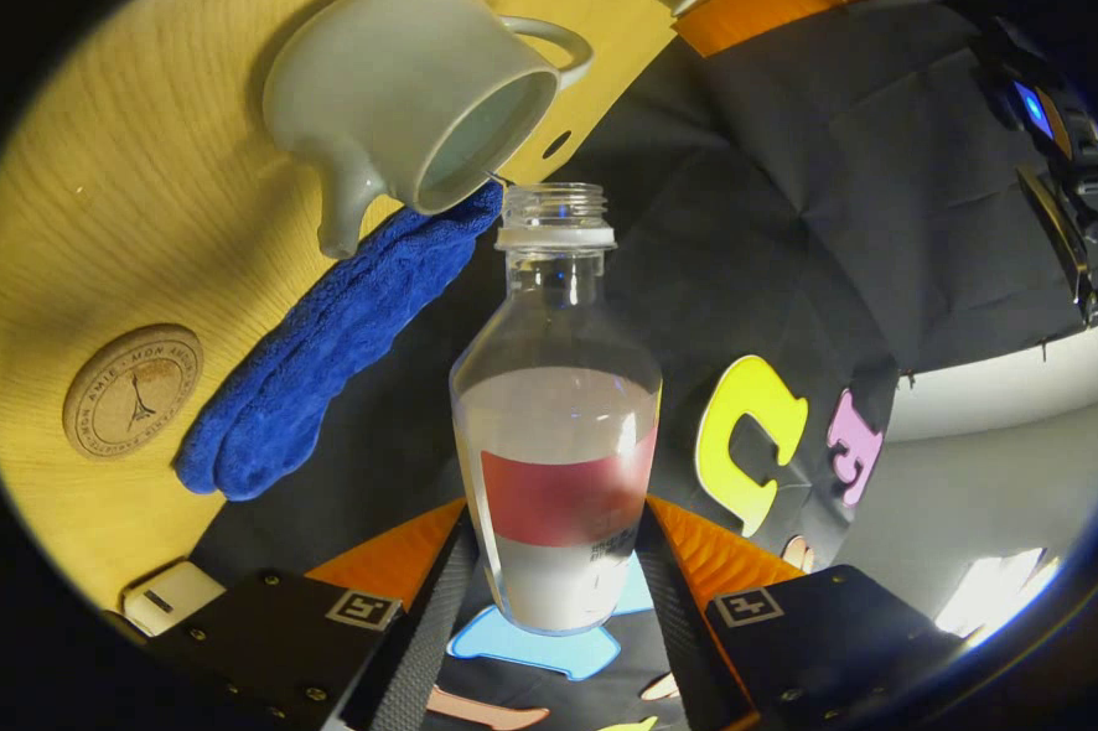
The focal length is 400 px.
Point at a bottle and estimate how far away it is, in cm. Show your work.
Location: (554, 373)
Edges: (452, 408), (657, 408)
Apparent span = 657 − 452 = 205 px
Physical span ≈ 5.0 cm
Distance = focal length × physical span ÷ apparent span = 400 × 5.0 ÷ 205 = 9.8 cm
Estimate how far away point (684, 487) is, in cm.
62.5
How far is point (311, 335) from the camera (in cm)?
22.6
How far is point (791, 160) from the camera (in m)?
0.59
